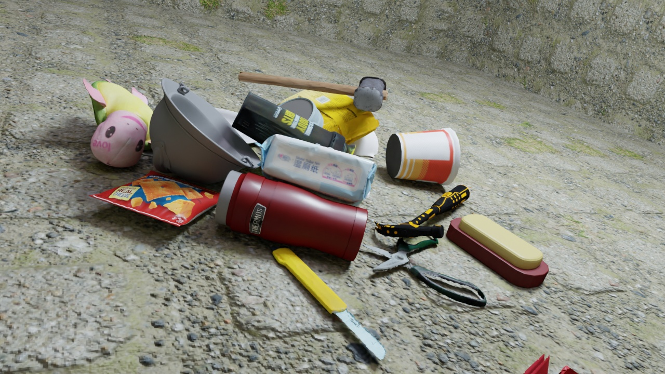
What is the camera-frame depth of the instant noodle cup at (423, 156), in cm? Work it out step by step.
Edges: (385, 156), (460, 156)
Physical size across the line of sight ≈ 15.9 cm
Size in the image = 460 - 385 = 75 px
Focal length ≈ 480 px
Distance = focal length × physical size / size in the image = 480 × 15.9 / 75 = 101.8 cm
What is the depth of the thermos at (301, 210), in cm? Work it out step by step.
Edges: (219, 195), (363, 235)
Physical size across the line of sight ≈ 21.4 cm
Size in the image = √((363 - 219)² + (235 - 195)²) = 149 px
Distance = focal length × physical size / size in the image = 480 × 21.4 / 149 = 68.9 cm
